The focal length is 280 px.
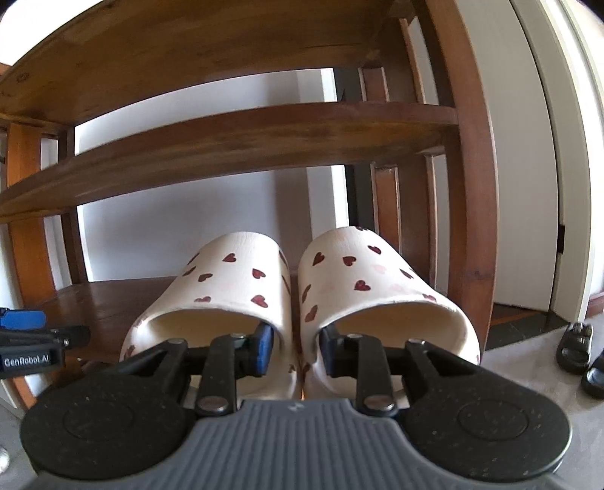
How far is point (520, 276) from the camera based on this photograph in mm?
782

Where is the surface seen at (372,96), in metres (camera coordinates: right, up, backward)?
(0.107, 0.250, -0.384)

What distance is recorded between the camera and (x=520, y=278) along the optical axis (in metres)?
0.787

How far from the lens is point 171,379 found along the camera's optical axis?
6.4cm

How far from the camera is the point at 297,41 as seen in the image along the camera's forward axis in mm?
326

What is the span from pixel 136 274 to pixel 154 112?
14.82 inches

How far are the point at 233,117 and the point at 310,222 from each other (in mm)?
351

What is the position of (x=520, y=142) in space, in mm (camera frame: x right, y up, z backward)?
(746, 392, -706)

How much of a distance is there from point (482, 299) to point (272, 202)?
1.376 ft

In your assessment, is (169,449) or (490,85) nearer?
(169,449)

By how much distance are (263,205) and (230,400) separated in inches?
19.66

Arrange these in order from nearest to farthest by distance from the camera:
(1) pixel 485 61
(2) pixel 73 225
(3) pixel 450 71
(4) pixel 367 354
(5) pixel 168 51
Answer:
(4) pixel 367 354
(3) pixel 450 71
(5) pixel 168 51
(2) pixel 73 225
(1) pixel 485 61

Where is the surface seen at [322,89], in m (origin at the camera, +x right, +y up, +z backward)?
(0.035, 0.331, -0.491)

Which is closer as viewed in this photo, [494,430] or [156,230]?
[494,430]

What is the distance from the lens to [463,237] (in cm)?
19.5

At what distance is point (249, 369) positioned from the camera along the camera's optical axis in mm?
91

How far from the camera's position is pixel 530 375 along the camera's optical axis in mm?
344

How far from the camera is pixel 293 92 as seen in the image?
1.628ft

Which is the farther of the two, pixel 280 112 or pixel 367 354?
pixel 280 112

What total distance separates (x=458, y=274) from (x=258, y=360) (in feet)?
0.586

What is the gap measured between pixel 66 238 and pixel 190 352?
0.631 meters

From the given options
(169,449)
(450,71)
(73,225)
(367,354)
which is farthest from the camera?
(73,225)

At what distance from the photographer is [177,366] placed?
71 mm
